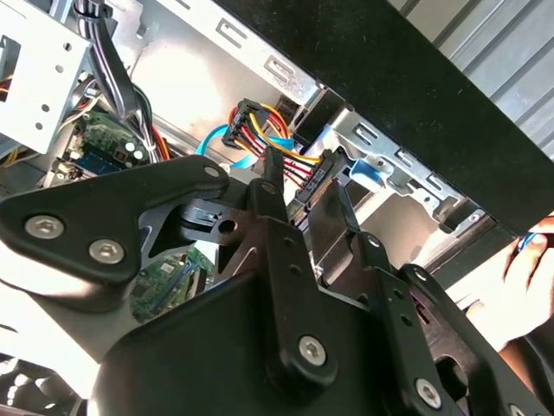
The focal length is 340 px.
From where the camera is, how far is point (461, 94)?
13.6 centimetres

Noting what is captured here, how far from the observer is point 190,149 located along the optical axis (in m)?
0.33

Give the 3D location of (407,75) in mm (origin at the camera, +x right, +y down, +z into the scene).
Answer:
(51, -51, 132)

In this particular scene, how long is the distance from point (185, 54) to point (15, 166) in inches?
7.69

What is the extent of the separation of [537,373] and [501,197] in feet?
1.80

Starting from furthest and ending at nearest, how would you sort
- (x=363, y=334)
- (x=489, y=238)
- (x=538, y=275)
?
(x=538, y=275) > (x=489, y=238) > (x=363, y=334)

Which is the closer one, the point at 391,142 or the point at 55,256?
the point at 55,256

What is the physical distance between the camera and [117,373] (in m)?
0.05

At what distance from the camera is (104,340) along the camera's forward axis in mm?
63

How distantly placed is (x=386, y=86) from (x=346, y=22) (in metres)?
0.03

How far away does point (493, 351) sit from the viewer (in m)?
0.10

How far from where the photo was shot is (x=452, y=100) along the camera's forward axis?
0.452 feet

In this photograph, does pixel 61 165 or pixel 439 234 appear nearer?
pixel 439 234

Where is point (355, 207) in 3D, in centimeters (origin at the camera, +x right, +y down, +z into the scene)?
(4.4, 0.1, 19.1)

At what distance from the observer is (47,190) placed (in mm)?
73

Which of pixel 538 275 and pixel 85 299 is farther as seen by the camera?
pixel 538 275

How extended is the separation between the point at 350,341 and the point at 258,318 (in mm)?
23

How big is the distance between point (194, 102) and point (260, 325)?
277 mm

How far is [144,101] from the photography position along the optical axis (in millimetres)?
244

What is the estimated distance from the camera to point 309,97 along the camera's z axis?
142 mm

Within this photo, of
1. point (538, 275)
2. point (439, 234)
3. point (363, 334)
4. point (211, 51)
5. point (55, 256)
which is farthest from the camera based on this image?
point (538, 275)

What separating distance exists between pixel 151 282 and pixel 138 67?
9.64 inches

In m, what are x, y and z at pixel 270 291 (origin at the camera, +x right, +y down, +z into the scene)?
(-0.001, 0.018, 0.073)
